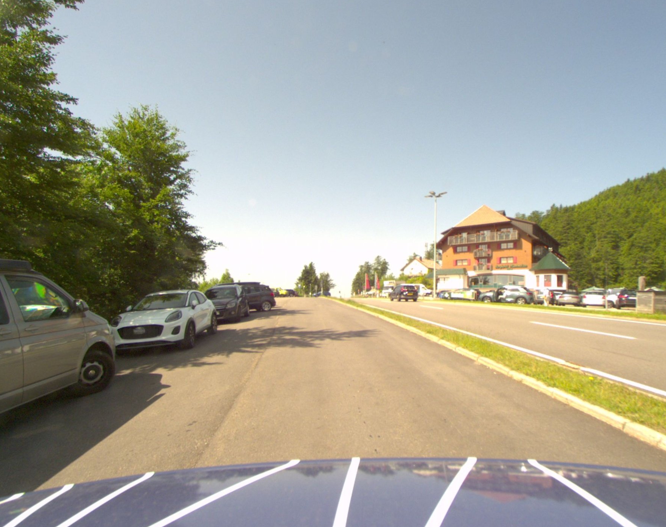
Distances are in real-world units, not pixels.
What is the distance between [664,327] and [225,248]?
18946 mm

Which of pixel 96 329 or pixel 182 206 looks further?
pixel 182 206

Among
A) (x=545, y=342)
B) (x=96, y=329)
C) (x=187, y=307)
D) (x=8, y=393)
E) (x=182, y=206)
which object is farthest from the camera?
(x=182, y=206)

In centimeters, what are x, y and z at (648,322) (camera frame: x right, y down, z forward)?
(1108, 204, 1111)

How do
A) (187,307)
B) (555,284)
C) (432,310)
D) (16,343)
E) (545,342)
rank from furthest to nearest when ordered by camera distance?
(555,284) > (432,310) > (187,307) > (545,342) > (16,343)

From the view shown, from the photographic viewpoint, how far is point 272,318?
1634 centimetres

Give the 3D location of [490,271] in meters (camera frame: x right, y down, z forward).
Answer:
(32.51, 1.72, 67.85)

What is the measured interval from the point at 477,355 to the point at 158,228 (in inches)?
498

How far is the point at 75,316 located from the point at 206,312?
6077mm

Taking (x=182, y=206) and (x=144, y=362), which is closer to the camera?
(x=144, y=362)

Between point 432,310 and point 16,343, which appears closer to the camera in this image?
point 16,343

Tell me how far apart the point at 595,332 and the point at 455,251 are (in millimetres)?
66605

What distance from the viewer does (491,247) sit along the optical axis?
223ft

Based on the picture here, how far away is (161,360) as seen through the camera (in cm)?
833

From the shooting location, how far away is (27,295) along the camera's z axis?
15.6 ft

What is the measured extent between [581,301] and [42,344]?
118ft

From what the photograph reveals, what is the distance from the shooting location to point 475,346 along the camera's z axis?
7.24m

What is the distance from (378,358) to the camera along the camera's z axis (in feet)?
23.8

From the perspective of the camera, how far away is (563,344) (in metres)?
7.88

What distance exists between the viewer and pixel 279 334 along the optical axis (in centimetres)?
1115

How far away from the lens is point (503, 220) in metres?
65.3

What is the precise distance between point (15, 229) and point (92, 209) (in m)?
6.46

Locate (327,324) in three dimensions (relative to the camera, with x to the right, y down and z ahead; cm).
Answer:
(-11, 242, 1331)
